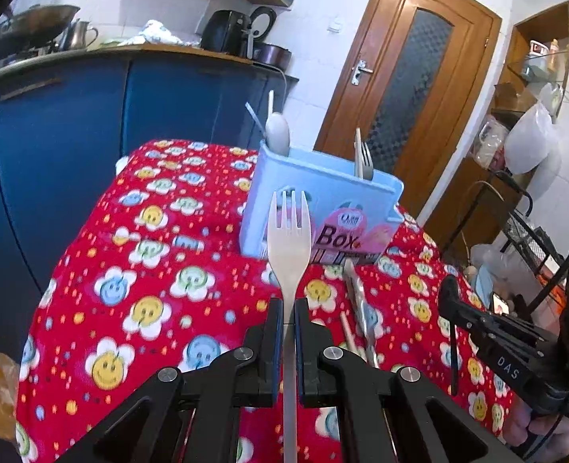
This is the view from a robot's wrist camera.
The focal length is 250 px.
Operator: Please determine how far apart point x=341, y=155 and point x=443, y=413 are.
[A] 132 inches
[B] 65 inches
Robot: B
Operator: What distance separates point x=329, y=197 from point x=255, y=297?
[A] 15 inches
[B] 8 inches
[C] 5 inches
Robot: C
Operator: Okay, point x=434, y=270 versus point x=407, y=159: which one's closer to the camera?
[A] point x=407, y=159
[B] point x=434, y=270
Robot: B
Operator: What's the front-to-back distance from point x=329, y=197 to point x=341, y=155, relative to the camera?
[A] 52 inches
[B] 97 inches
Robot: A
